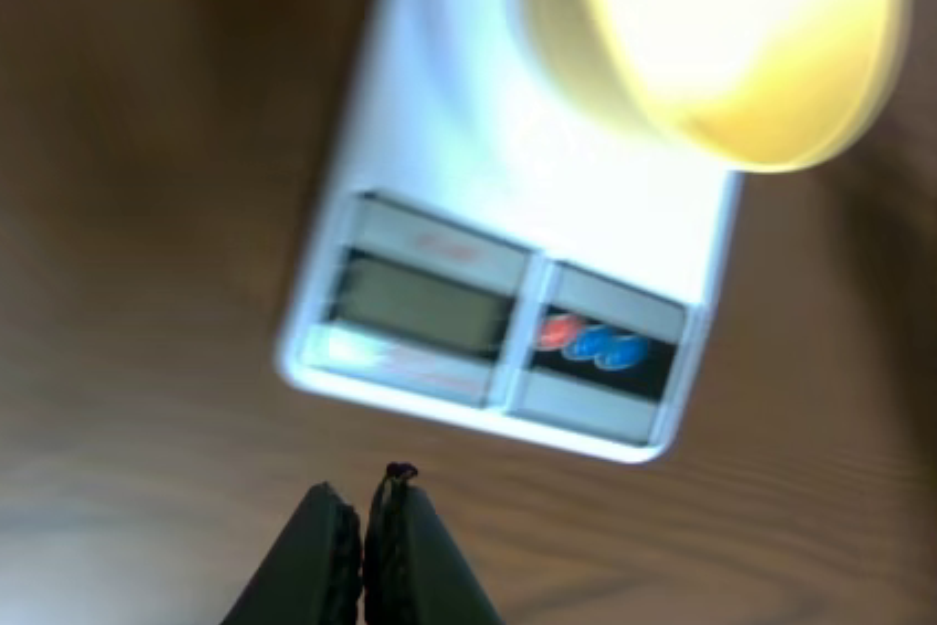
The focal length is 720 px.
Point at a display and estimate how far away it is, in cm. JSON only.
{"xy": [396, 299], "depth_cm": 22.0}
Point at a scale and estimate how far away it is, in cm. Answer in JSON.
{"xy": [500, 312], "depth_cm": 23.4}
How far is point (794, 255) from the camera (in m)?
0.317
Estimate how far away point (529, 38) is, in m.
0.212
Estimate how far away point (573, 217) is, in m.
0.241
